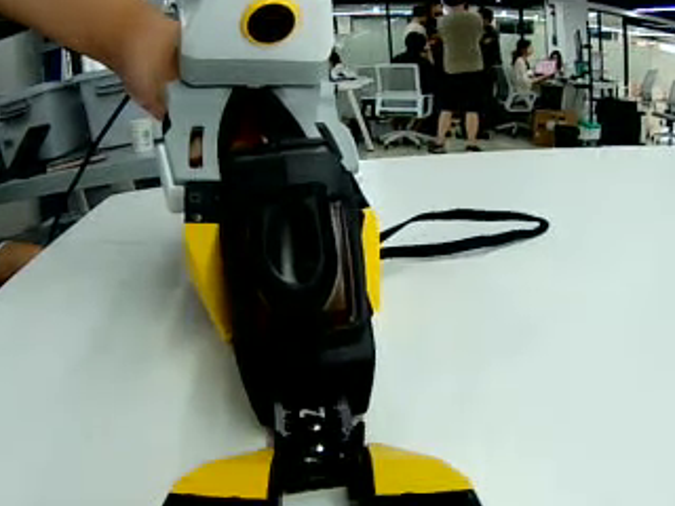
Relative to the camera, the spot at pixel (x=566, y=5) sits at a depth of 4678 millimeters.
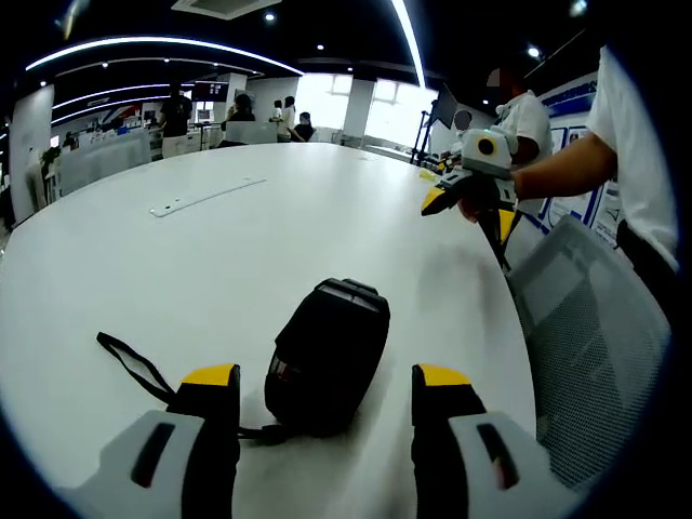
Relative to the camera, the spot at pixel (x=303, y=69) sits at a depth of 4636 millimeters.
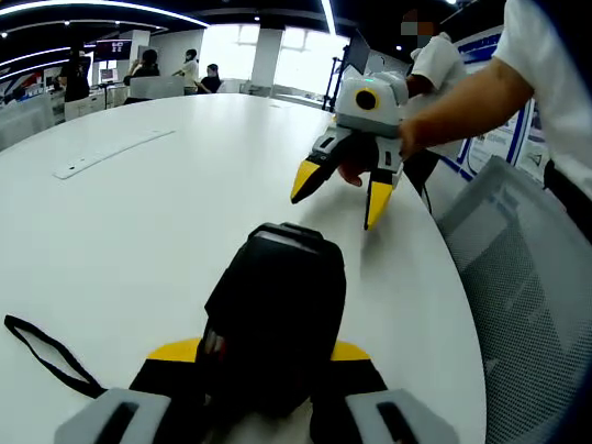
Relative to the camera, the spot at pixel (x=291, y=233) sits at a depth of 87 millimeters.
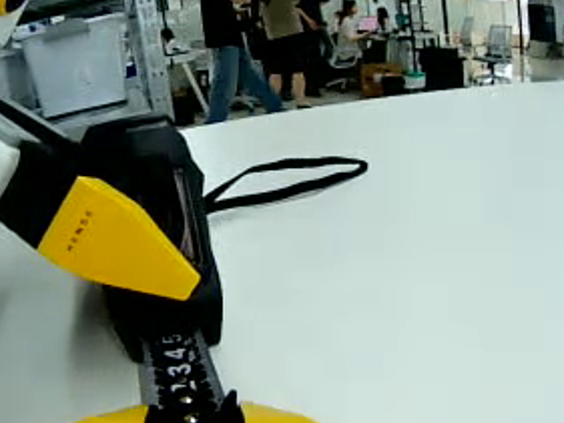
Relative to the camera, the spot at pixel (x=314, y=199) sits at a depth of 287 millimeters.
